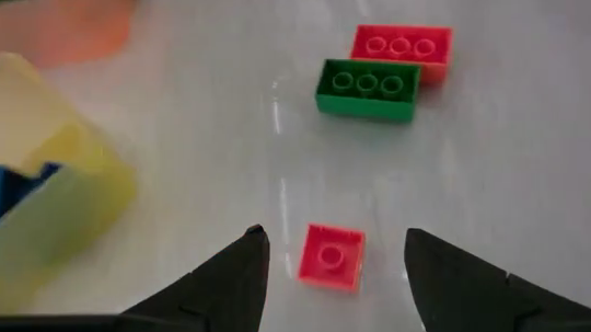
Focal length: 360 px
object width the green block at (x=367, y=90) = 3.6 cm
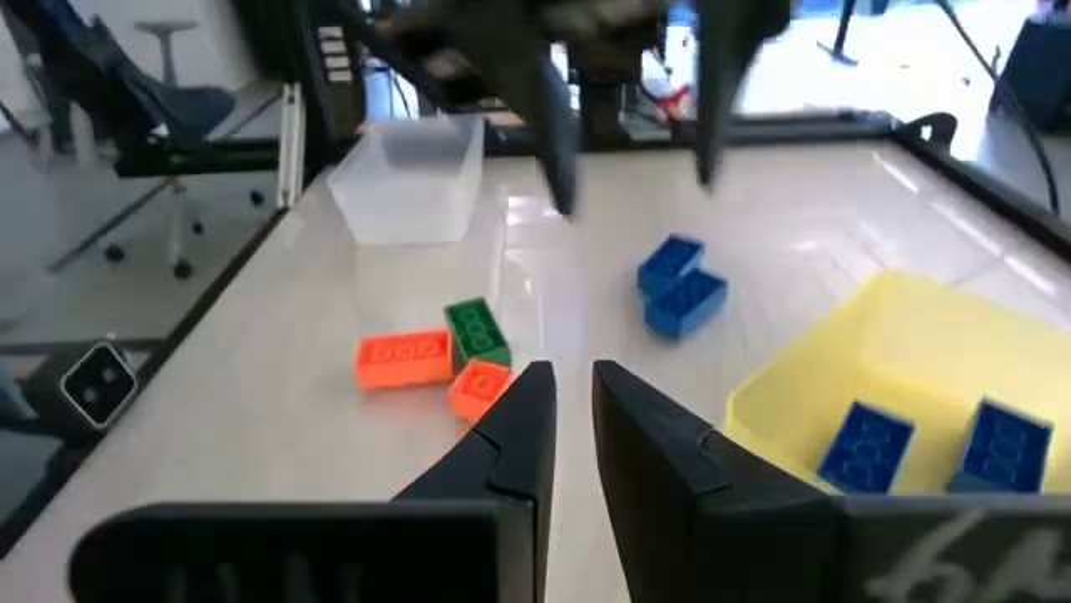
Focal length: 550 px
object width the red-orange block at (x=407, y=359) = 3.7 cm
